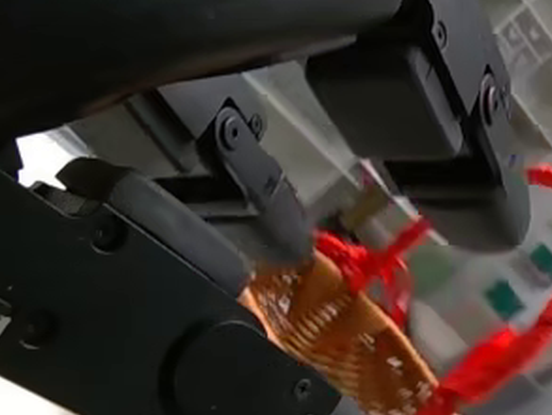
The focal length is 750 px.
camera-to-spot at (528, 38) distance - 12.7 feet.
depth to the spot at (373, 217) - 10.8 feet.
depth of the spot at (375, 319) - 1.4 feet.
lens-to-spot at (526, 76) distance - 13.0 feet.
